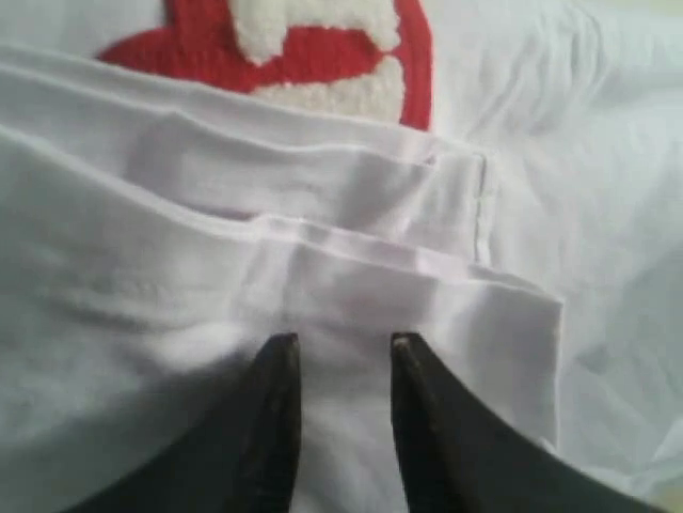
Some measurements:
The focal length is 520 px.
Looking at this photo, what's the depth of pixel (145, 487)? Measure in m. Answer: 0.064 meters
Give me the depth of pixel (161, 476). Measure in m. Answer: 0.067 meters
Camera distance of pixel (570, 487)? Measure in m. Answer: 0.062 meters
Estimate, in the real 3D scene, the distance from pixel (241, 166) to pixel (483, 487). Measure in m. Answer: 0.075 meters
